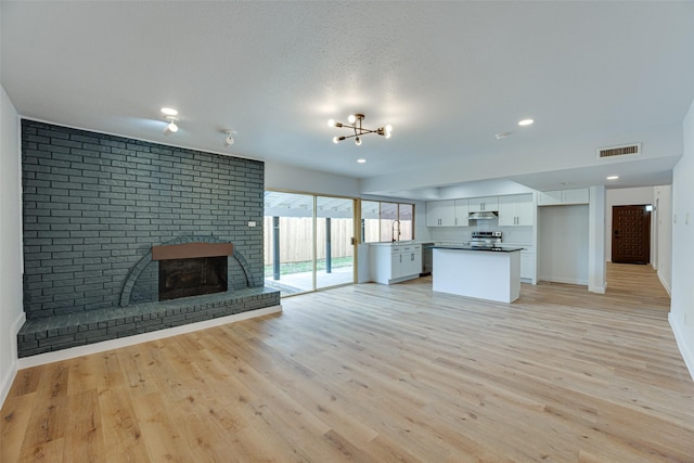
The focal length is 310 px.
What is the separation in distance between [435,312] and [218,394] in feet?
10.7

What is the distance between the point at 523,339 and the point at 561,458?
1981 millimetres

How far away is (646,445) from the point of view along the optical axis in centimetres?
183

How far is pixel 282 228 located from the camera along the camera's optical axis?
583 cm

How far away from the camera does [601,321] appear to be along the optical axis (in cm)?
418

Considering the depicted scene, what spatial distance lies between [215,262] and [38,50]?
3227mm

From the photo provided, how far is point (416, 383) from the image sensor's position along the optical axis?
2574 millimetres

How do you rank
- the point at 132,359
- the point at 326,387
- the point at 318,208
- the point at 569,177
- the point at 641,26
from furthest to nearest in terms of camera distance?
the point at 318,208
the point at 569,177
the point at 132,359
the point at 326,387
the point at 641,26

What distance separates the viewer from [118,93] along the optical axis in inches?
104

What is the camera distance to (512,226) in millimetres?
7574

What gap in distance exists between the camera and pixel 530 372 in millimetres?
2746

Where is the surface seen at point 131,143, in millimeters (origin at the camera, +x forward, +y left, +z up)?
(3973, 2791, 1139)

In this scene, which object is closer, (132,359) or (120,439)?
(120,439)

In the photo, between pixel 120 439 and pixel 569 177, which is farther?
pixel 569 177

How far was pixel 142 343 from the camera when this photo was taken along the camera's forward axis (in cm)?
355

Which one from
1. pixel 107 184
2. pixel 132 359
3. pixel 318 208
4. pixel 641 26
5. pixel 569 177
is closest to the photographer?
pixel 641 26

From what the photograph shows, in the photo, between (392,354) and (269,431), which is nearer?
(269,431)

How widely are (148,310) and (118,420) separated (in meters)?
1.87

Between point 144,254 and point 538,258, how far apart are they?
7727 millimetres

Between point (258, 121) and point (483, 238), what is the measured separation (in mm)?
6543

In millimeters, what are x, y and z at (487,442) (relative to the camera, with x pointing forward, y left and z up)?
(1859, -852, -1283)

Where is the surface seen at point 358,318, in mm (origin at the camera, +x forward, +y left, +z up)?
(4438, -165, -1256)

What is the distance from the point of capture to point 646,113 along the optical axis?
9.95 ft
